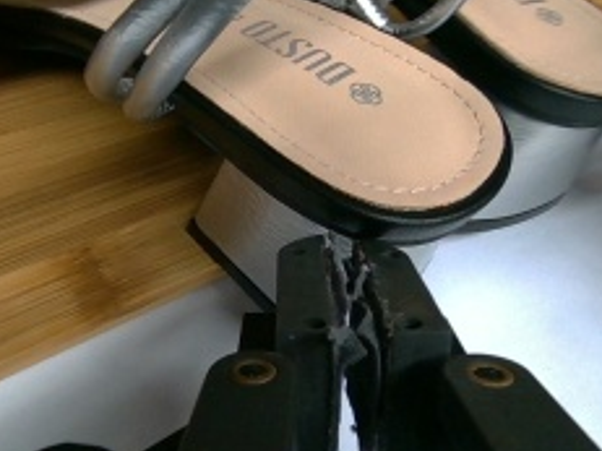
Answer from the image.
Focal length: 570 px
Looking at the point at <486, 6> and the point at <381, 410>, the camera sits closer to the point at <381, 410>.
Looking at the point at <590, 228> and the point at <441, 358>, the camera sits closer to the point at <441, 358>.
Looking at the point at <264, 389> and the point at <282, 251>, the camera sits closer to the point at <264, 389>.
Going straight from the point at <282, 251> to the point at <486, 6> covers 0.094m.
